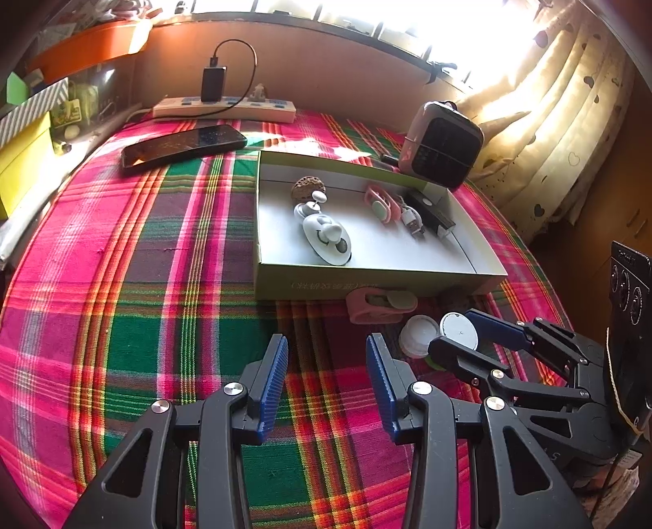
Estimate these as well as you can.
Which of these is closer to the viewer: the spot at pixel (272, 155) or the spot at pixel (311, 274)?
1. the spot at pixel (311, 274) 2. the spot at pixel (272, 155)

1

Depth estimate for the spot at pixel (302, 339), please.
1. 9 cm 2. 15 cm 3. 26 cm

2

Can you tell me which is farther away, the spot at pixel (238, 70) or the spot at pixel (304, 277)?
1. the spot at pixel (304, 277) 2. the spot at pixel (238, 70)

2

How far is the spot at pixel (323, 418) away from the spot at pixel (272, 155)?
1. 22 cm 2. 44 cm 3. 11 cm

1

